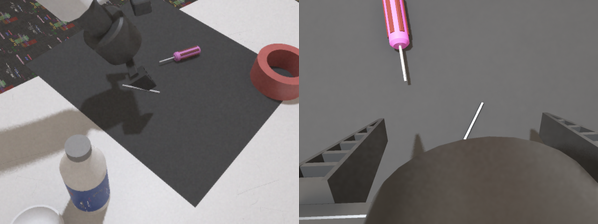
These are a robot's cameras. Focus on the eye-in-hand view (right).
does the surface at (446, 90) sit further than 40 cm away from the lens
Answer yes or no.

no

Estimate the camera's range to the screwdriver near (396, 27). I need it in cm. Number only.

19.2

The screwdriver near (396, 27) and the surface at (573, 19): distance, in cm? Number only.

17.4

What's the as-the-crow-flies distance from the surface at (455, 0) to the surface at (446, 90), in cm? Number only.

9.7

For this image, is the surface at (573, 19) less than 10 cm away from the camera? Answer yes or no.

no

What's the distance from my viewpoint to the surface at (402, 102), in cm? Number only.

20.0

